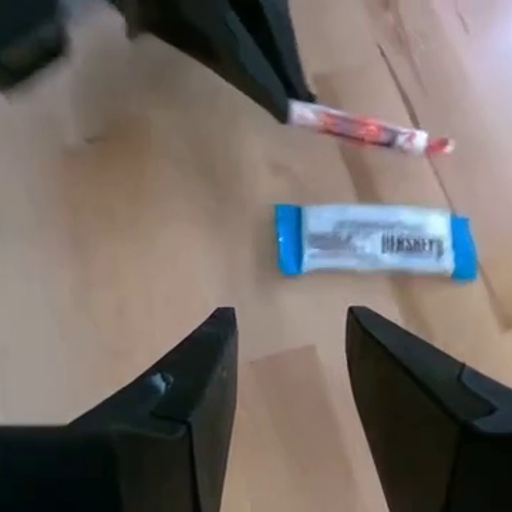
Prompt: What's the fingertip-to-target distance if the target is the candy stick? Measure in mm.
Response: 117

